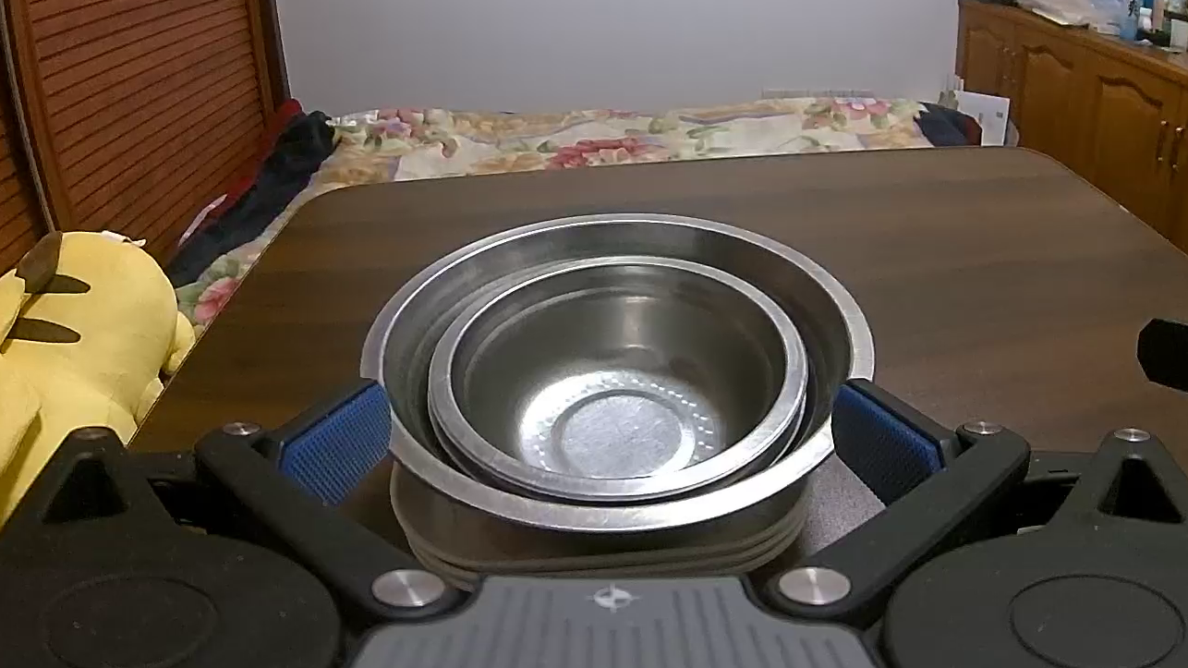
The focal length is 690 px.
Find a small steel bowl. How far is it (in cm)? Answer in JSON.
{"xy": [607, 380], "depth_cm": 27.7}
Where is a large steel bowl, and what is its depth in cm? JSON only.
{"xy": [402, 338], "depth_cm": 22.5}
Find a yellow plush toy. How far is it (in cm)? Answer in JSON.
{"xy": [67, 343], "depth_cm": 50.8}
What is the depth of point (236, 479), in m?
0.078
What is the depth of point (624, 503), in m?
0.176
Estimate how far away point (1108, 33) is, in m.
1.423
